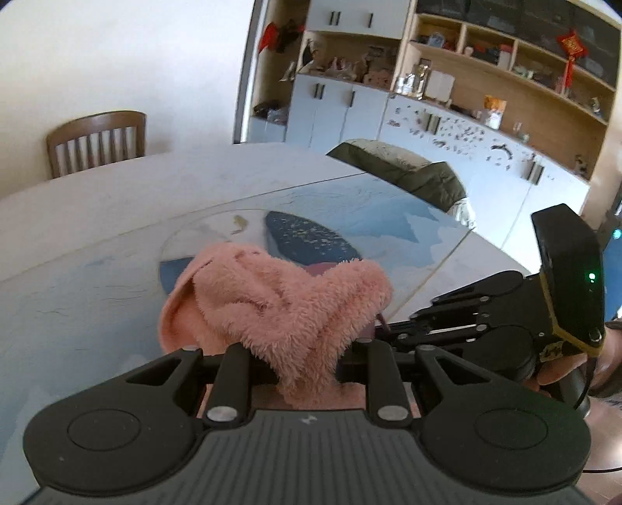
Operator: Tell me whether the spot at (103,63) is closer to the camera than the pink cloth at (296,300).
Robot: no
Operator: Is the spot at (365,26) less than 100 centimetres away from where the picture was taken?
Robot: no
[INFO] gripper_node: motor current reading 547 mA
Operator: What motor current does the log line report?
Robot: 547 mA
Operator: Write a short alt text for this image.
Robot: A black gripper grasps a fluffy pink cloth above a dining table in a home.
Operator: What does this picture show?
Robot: It shows a fluffy pink cloth between the jaws of a black gripper at a table, with a second gripper device beside it and cabinets in the background.
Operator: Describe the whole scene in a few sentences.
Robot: A black gripper in the foreground holds a fluffy pink cloth over a light table with blue patterned areas. Another black gripper device is on the right, with a person's hand near it. Behind the table are a wooden chair, white cabinets and shelves filled with small items.
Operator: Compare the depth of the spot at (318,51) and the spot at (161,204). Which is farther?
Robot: spot at (318,51)
